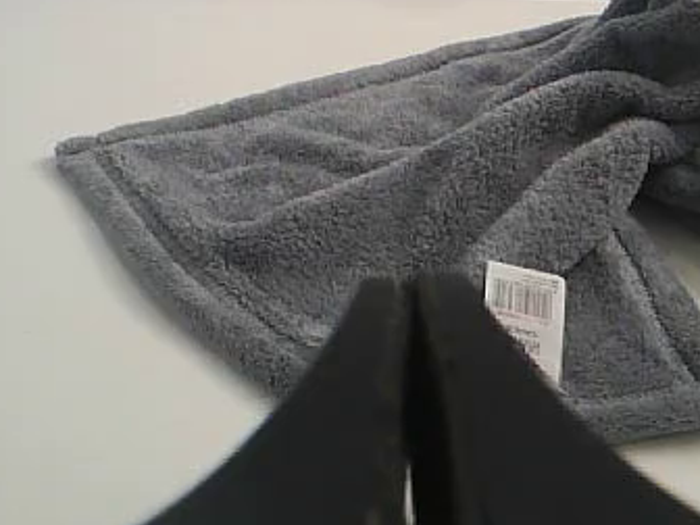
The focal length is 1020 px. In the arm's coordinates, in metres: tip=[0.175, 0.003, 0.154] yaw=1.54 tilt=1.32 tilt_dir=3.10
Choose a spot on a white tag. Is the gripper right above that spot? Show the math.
White tag: at (526, 301)
Where the gripper would land: below the picture
Offset right in the picture ~ 0.052 m
Offset up in the picture ~ 0.210 m
Picture right, in the arm's axes = (cos(yaw), sin(yaw)) = (cos(1.54), sin(1.54)) = (0.031, 1.000)
Picture up, in the arm's axes = (-sin(yaw), cos(yaw)) = (-1.000, 0.031)
Move = offset right * picture right + offset up * picture up = 0.052 * (0.031, 1.000) + 0.210 * (-1.000, 0.031) = (-0.208, 0.059) m
Target = tip + move = (0.175, 0.003) + (-0.208, 0.059) = (-0.033, 0.062) m
Distance to move = sqrt((-0.208)**2 + 0.059**2) = 0.216 m
Lined up (within 0.02 m)? 0.216 >= 0.02, so no
